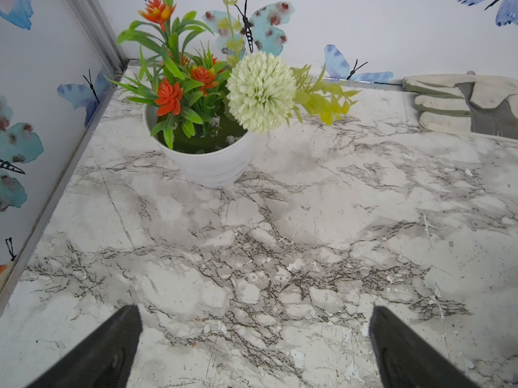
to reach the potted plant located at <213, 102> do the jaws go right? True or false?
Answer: false
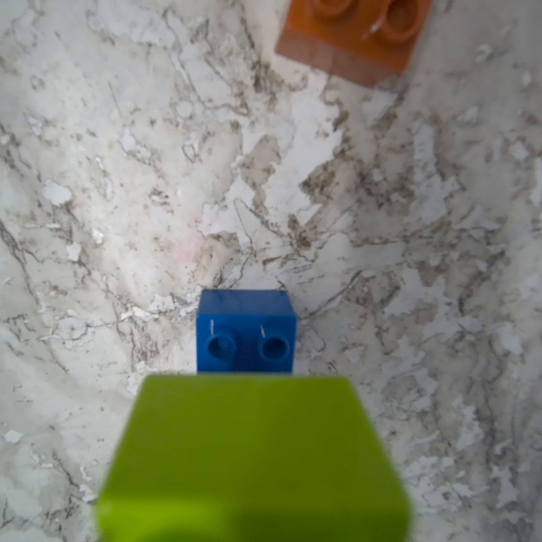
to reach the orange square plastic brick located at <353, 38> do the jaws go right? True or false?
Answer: true
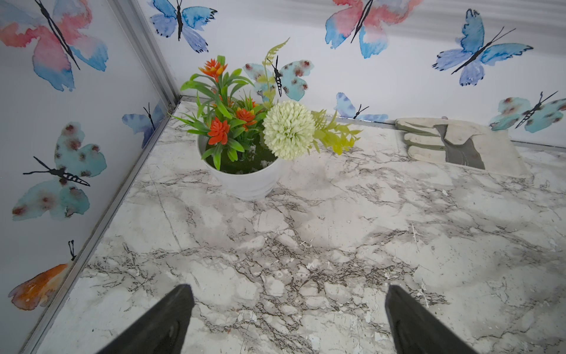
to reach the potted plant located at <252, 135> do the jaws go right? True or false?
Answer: false
